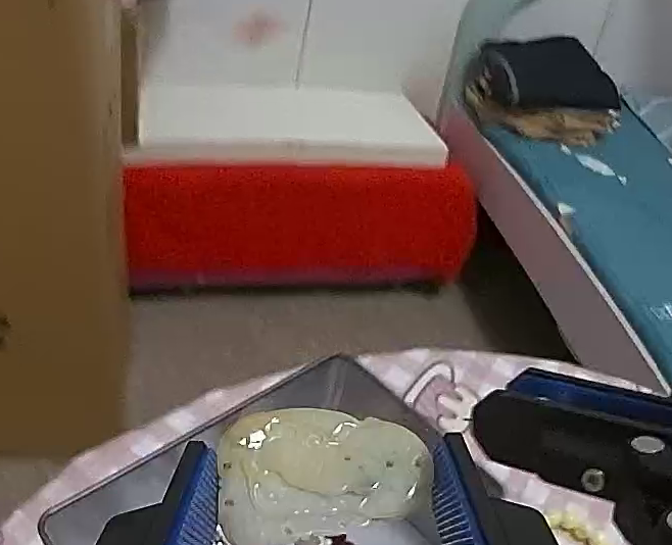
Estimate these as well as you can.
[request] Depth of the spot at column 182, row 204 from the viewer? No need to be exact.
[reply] 120 cm
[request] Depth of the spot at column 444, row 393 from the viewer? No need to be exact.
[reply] 34 cm
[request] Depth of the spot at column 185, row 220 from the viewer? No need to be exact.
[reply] 123 cm
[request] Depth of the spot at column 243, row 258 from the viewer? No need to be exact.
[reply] 132 cm
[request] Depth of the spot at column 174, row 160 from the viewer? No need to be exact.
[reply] 117 cm
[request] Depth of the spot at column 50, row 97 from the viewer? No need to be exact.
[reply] 64 cm
